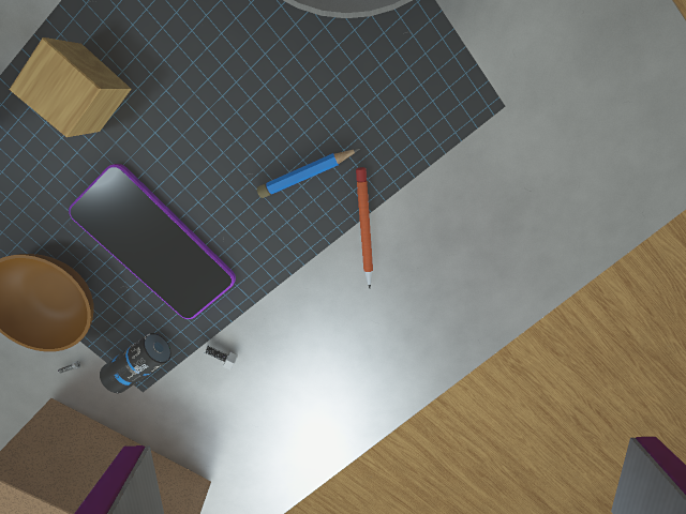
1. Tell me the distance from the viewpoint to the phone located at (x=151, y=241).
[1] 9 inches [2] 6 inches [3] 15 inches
[3]
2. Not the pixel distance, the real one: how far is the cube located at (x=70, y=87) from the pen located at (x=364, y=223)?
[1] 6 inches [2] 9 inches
[2]
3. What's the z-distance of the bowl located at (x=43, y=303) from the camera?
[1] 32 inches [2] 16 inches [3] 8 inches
[2]
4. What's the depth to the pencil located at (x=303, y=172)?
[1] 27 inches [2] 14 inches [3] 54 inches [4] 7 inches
[2]
